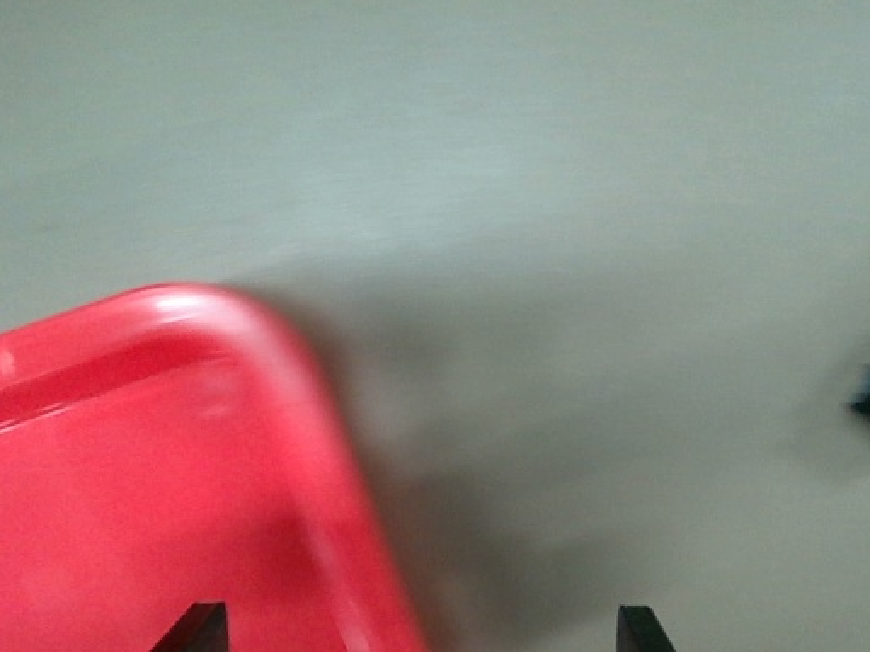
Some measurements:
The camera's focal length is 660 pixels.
the red tray seen at [121, 516] forward distance from tips along the approach axis: 5 cm
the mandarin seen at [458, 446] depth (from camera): mandarin not found
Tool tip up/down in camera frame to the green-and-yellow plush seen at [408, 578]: no green-and-yellow plush visible
